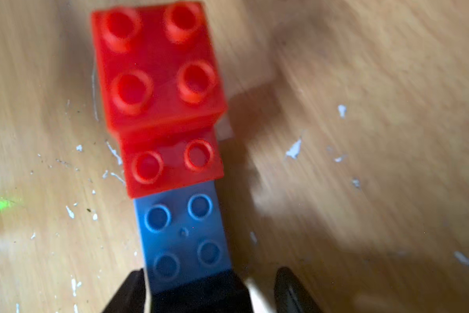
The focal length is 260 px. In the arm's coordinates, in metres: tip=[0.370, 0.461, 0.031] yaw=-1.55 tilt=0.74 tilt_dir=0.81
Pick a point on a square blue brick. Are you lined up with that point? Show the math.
Square blue brick: at (183, 239)
Where the gripper would land if lowered vertically: (203, 284)
Error right in the picture ≈ -0.003 m
Error up in the picture ≈ 0.016 m
Picture right, in the arm's axes = (cos(yaw), sin(yaw)) = (cos(-1.55), sin(-1.55)) = (0.021, -1.000)
Picture up, in the arm's axes = (-sin(yaw), cos(yaw)) = (1.000, 0.021)
Move = error right * picture right + error up * picture up = -0.003 * (0.021, -1.000) + 0.016 * (1.000, 0.021) = (0.016, 0.003) m
Target = tip + move = (0.370, 0.461) + (0.016, 0.003) = (0.386, 0.464) m
Length of the move = sqrt(0.016^2 + 0.003^2) = 0.016 m
Lined up (within 0.02 m)? 0.016 < 0.02, so yes
